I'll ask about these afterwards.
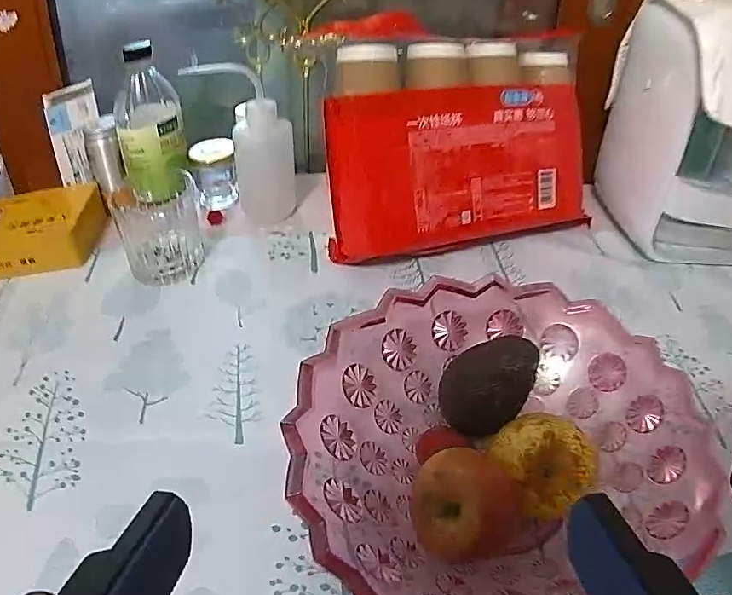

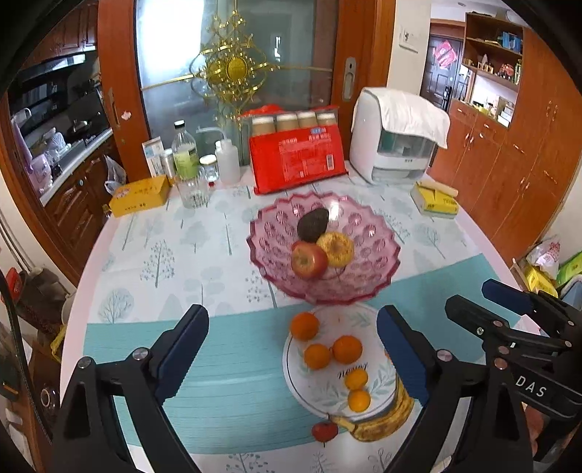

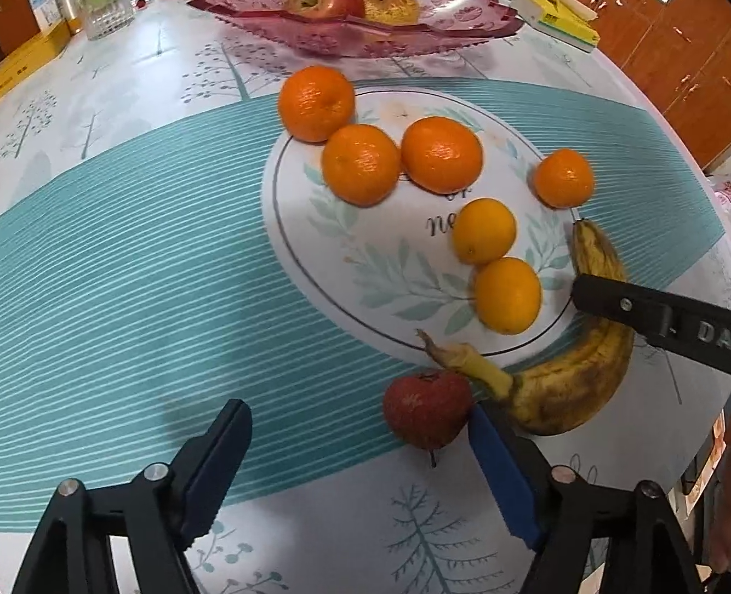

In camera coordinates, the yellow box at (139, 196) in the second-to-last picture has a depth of 516 millimeters.
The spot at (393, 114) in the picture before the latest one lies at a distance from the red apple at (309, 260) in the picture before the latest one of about 442 millimeters.
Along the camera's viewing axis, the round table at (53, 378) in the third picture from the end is 384 millimeters out.
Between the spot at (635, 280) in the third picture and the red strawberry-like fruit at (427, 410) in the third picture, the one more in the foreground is the red strawberry-like fruit at (427, 410) in the third picture.
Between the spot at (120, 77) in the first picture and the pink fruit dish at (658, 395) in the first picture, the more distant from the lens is the spot at (120, 77) in the first picture.
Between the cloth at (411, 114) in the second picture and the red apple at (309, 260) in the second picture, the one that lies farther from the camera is the cloth.
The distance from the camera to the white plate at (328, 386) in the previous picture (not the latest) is 272 millimeters.
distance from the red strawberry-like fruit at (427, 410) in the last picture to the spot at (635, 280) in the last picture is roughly 201 millimeters
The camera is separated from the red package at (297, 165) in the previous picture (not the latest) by 571 millimeters.
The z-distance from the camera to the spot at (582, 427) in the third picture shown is 143 millimeters.
